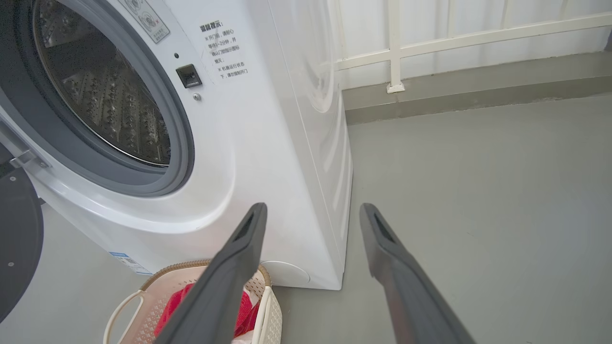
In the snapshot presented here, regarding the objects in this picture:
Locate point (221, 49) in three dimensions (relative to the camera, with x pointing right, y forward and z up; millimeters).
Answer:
(-82, 217, 132)

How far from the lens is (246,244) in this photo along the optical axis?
0.264 feet

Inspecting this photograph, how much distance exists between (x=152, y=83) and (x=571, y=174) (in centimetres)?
88.8

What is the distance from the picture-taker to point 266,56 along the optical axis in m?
0.221

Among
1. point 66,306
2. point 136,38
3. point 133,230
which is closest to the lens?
point 136,38

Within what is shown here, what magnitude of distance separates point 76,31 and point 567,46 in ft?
5.603

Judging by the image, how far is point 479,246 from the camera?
49.7 cm

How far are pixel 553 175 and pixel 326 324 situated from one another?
0.668 metres

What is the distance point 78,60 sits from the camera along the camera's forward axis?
49.4 cm

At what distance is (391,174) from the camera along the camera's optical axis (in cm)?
76.7

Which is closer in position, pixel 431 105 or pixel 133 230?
pixel 133 230

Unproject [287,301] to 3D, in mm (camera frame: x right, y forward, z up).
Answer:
(-49, 521, -244)

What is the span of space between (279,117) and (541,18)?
1301 millimetres

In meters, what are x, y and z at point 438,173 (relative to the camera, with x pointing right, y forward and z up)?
(0.387, 0.709, 0.054)

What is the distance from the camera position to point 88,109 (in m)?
0.538

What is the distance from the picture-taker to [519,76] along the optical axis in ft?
2.940

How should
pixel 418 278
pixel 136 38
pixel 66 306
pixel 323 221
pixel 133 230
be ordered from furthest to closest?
1. pixel 66 306
2. pixel 133 230
3. pixel 323 221
4. pixel 136 38
5. pixel 418 278

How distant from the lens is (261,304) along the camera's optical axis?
367 mm

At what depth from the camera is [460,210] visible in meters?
0.583

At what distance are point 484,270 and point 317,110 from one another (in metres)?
0.442

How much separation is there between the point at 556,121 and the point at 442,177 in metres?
0.445

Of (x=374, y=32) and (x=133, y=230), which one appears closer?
(x=133, y=230)

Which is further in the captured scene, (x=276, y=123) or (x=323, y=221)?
(x=323, y=221)
